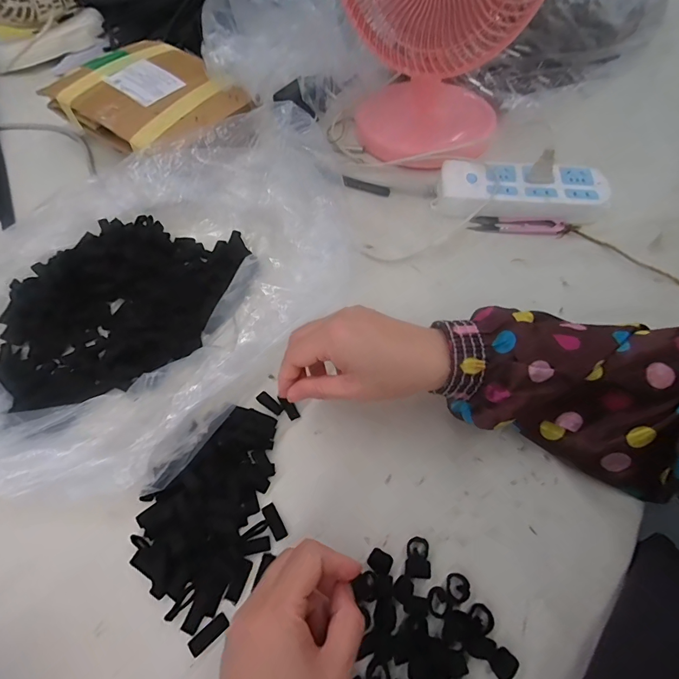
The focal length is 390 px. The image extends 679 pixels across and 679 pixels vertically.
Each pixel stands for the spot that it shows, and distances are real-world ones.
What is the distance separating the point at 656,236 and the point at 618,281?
0.277ft

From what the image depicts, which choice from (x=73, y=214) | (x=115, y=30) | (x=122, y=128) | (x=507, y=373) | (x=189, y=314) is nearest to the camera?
(x=507, y=373)

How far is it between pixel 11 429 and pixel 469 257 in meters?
0.441

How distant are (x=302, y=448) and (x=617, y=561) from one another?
231mm

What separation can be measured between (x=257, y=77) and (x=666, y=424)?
0.583 m

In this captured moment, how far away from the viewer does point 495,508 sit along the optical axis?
28.9 cm

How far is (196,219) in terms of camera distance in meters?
0.460

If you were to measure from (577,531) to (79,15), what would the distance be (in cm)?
107.9

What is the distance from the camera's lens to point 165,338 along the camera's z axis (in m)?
0.366

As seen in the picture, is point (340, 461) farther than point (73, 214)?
No

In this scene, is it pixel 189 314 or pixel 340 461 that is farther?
pixel 189 314

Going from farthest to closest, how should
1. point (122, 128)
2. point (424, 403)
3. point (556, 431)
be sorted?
point (122, 128) → point (424, 403) → point (556, 431)

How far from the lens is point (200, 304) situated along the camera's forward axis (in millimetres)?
387

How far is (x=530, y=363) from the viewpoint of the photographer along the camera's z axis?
25.6 cm

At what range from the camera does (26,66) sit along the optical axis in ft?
2.212

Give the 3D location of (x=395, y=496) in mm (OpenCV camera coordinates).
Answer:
(43, 120, 301)

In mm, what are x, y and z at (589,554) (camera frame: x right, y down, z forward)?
(170, 145, 267)

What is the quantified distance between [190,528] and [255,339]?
143 mm

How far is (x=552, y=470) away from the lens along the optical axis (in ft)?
0.983

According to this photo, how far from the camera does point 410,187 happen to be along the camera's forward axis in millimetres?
496

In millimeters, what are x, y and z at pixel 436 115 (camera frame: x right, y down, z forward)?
(138, -320, 562)

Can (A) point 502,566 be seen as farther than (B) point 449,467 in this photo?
No

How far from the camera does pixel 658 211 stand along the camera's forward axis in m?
0.443
